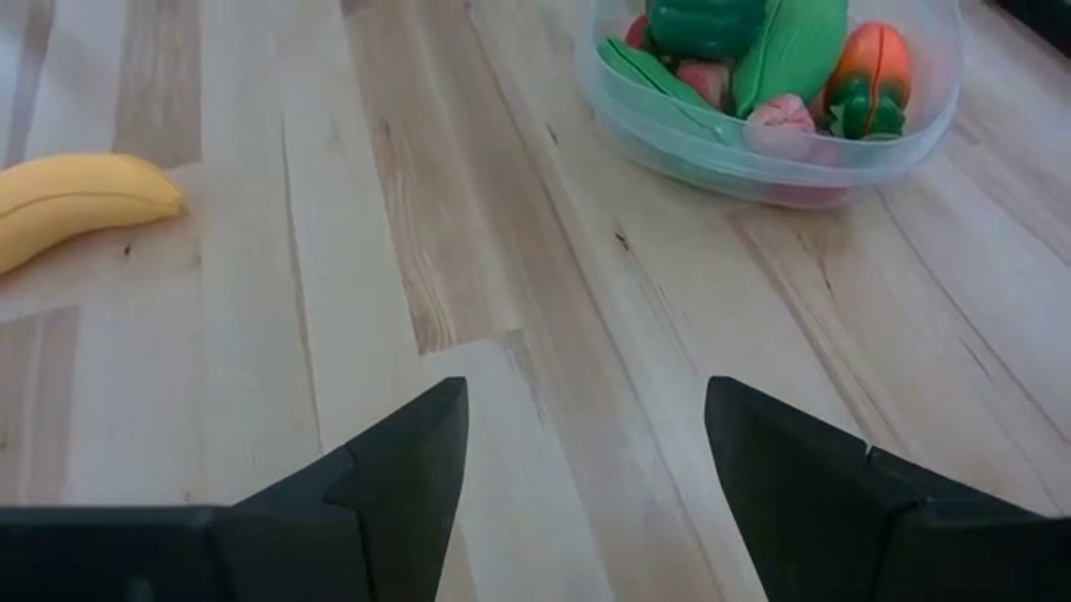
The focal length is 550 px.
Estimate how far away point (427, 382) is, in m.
0.22
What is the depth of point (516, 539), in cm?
19.1
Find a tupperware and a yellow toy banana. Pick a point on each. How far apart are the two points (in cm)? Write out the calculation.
Tupperware: at (800, 169), depth ≈ 22.8 cm
Yellow toy banana: at (72, 194), depth ≈ 23.6 cm
Offset in the image plane ≈ 31.5 cm
Depth offset = 23.6 − 22.8 = 0.8 cm
Straight-line distance = √(offset in the image plane² + depth offset²) = √(31.5² + 0.8²) = 31.5 cm
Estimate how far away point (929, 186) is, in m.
0.27
